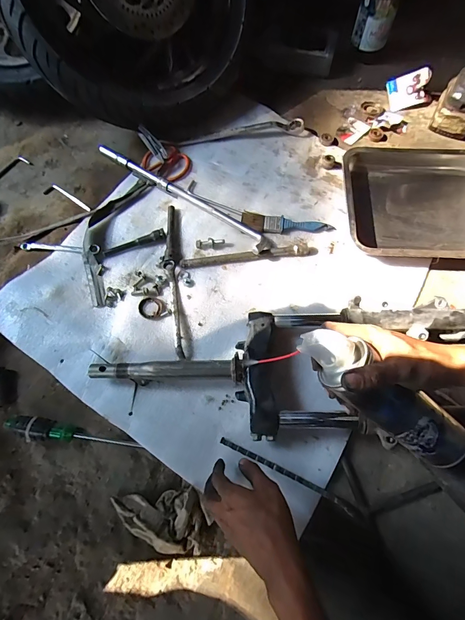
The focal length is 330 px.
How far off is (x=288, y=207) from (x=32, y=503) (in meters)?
0.69

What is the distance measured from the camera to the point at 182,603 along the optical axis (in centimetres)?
45.2

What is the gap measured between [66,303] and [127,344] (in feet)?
0.47

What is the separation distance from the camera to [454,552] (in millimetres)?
470

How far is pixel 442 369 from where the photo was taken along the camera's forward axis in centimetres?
34.2

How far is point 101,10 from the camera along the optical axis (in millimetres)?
610

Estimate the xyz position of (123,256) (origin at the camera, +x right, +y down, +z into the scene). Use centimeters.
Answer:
(-21.8, -10.8, 67.0)

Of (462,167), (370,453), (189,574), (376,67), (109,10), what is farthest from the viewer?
(376,67)

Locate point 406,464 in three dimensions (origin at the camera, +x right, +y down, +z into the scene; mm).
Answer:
(267, 237, 514)

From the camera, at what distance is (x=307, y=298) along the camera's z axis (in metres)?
0.62

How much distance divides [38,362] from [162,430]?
25.3 cm

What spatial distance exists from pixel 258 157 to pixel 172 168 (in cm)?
19.3

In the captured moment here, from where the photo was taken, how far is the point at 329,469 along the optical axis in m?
0.50

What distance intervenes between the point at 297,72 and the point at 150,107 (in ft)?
1.28

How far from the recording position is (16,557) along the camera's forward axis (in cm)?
48.3

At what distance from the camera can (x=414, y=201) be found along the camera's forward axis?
695 mm

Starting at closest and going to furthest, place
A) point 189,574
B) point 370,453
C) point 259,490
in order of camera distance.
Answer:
point 259,490 → point 189,574 → point 370,453

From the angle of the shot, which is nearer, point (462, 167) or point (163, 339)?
point (163, 339)

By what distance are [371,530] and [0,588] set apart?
1.740 ft

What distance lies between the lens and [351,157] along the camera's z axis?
687 millimetres

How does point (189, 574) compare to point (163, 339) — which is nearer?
point (189, 574)

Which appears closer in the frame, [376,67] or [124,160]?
[124,160]

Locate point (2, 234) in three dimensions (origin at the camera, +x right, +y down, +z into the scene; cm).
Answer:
(-47.0, -15.4, 68.5)
